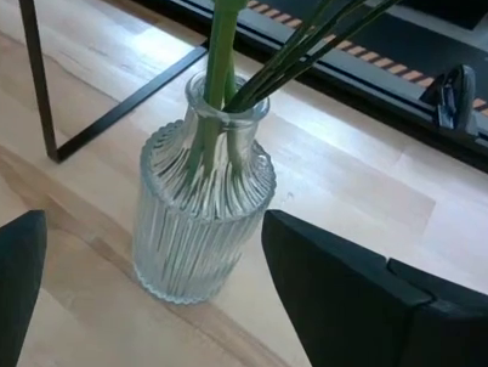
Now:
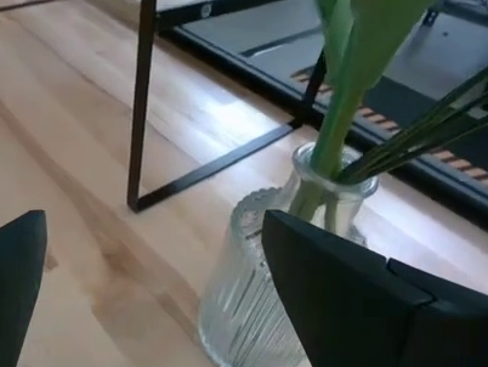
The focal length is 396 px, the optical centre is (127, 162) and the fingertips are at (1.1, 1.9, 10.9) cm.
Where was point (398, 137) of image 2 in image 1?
[281, 53]
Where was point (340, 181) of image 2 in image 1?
[231, 110]
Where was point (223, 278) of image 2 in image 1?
[144, 216]
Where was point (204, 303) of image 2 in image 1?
[134, 240]
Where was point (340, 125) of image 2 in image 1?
[222, 53]
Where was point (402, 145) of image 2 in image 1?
[286, 60]
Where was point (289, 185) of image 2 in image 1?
[189, 118]
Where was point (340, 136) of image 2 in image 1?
[224, 65]
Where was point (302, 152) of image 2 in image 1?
[194, 84]
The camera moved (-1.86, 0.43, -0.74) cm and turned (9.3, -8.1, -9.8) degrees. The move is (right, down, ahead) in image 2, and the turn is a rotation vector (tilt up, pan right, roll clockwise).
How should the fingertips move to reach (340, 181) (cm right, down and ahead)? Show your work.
Same point in image 1: (231, 110)
Lens distortion: small
Without the rotation = (231, 110) rotated by (-9.3, 8.1, 9.8) degrees = (295, 198)
Shift in x = 295 - 340 = -45 px
Pixels from centre = 295 - 127 = 168 px
Depth = (focal length × move right - pixels from centre × move ahead) / shift = (396 × (-1.86) - 168 × (-0.74)) / (-45) = (-736.56 - (-124.32)) / (-45) = -612.24 / (-45) = 13.6 cm
Right of the camera = (x - centre x) × depth / focal length = (340 - 127) × 13.6 / 396 = 7.3 cm
Down from the camera = (y - centre y) × depth / focal length = (181 - 162) × 13.6 / 396 = 0.7 cm
From the fingertips = (right, down, depth) - fingertips = (7.3, 0.7, 13.6) - (1.1, 1.9, 10.9) = (6.2, -1.2, 2.7) cm
Would closing now pinch that exact spot? no
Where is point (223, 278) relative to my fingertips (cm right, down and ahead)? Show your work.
Same point in image 1: (144, 216)
Lens distortion: small
Without the rotation = (144, 216) rotated by (-9.3, 8.1, 9.8) degrees = (187, 292)
Shift in x = 187 - 223 = -36 px
Pixels from centre = 187 - 127 = 60 px
Depth = (focal length × move right - pixels from centre × move ahead) / shift = (396 × (-1.86) - 60 × (-0.74)) / (-36) = (-736.56 - (-44.4)) / (-36) = -692.16 / (-36) = 19.2 cm
Right of the camera = (x - centre x) × depth / focal length = (223 - 127) × 19.2 / 396 = 4.7 cm
Down from the camera = (y - centre y) × depth / focal length = (278 - 162) × 19.2 / 396 = 5.6 cm
From the fingertips = (right, down, depth) - fingertips = (4.7, 5.6, 19.2) - (1.1, 1.9, 10.9) = (3.6, 3.7, 8.3) cm
Would closing now pinch that exact spot? no
